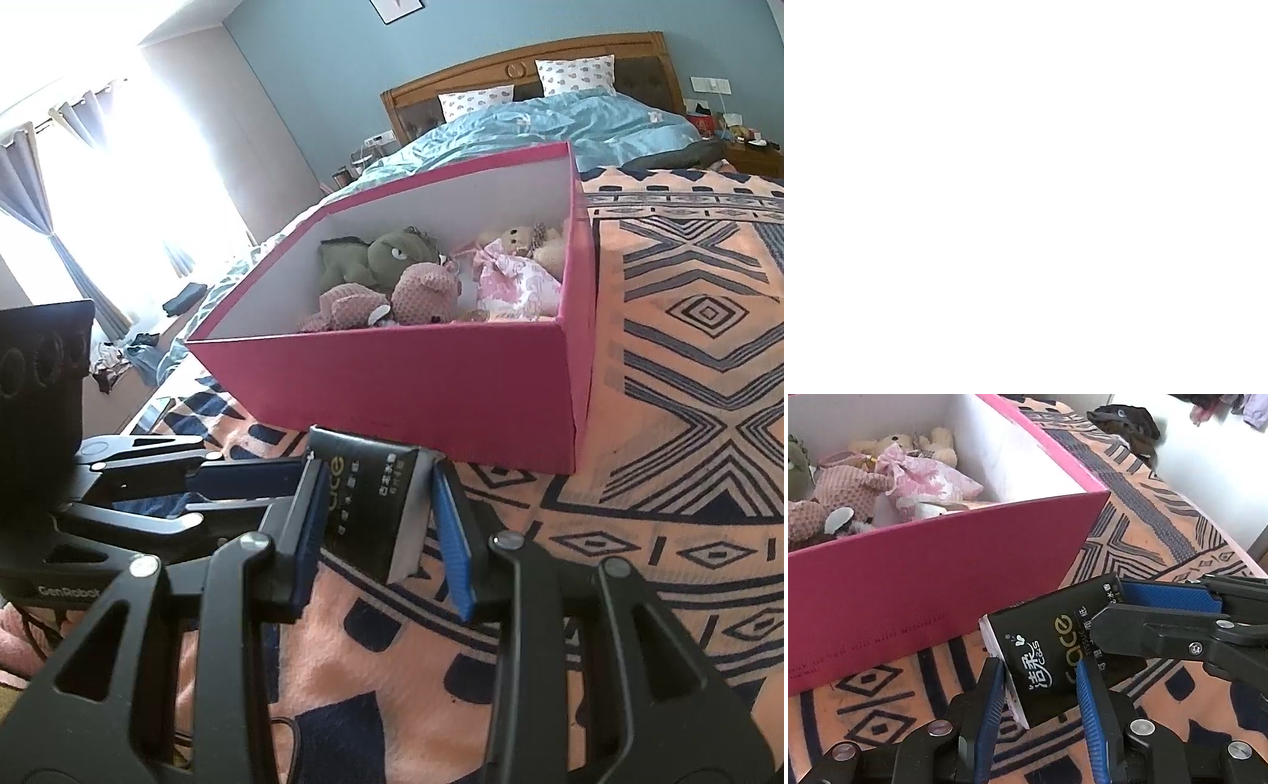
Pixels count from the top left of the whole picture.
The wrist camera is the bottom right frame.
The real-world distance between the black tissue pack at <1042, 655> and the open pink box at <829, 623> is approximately 9.5 cm.
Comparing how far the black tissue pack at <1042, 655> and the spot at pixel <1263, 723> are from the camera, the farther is the spot at pixel <1263, 723>.
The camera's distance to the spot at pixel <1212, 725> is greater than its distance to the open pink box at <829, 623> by 8.2 cm.
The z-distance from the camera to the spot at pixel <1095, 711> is 8.5 cm.
